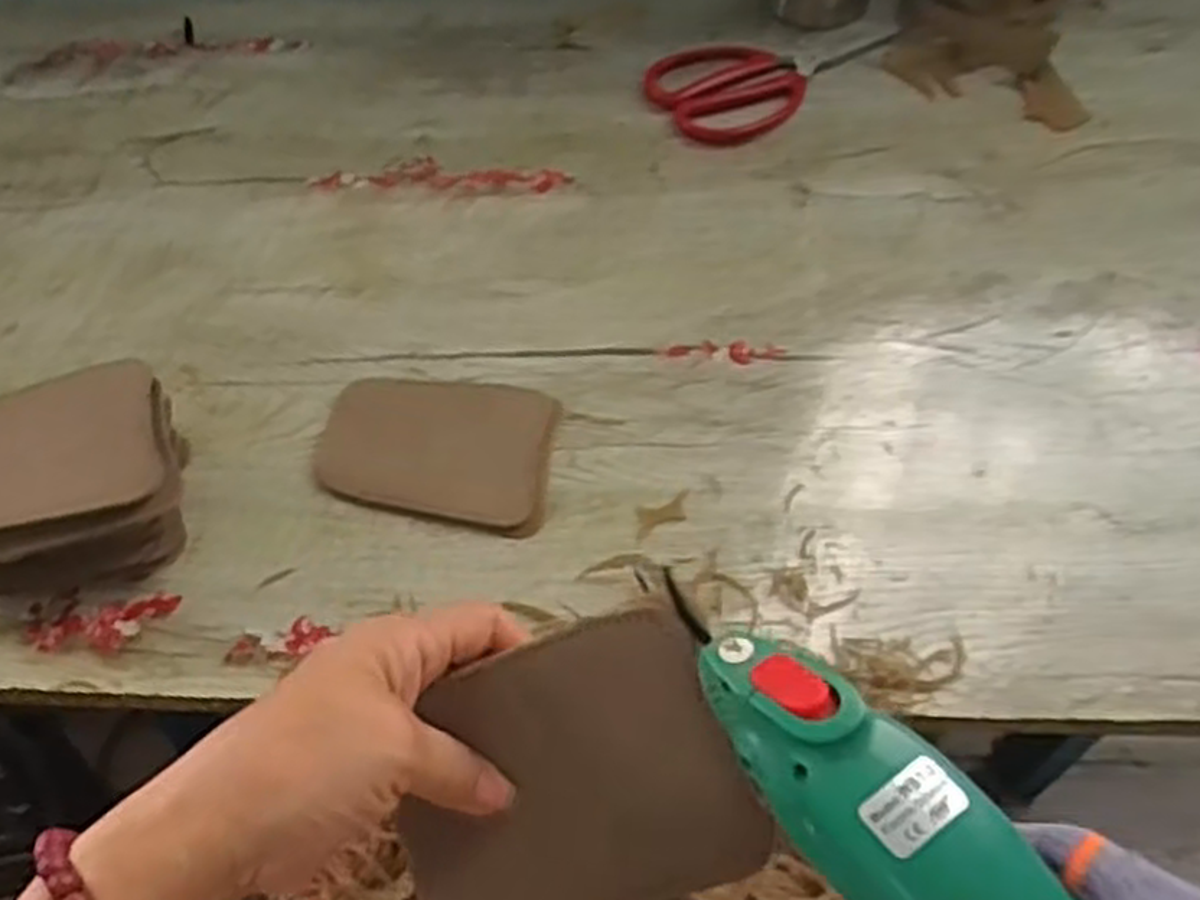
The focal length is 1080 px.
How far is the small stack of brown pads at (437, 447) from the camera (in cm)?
56.9
